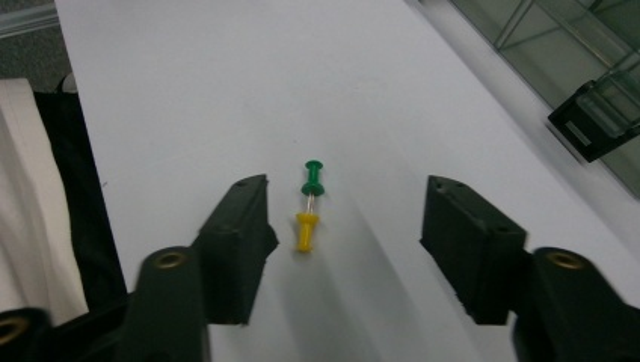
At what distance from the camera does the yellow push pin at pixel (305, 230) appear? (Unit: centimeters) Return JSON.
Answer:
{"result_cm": 12.5}
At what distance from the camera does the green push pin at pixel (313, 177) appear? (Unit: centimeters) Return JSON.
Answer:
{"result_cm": 13.4}
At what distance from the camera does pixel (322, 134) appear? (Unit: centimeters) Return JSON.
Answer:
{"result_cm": 14.8}
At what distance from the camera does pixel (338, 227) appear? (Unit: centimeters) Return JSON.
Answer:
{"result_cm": 13.1}
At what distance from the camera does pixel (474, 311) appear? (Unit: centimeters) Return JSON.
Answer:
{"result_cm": 7.3}
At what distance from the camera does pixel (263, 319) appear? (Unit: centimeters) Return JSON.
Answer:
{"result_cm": 11.6}
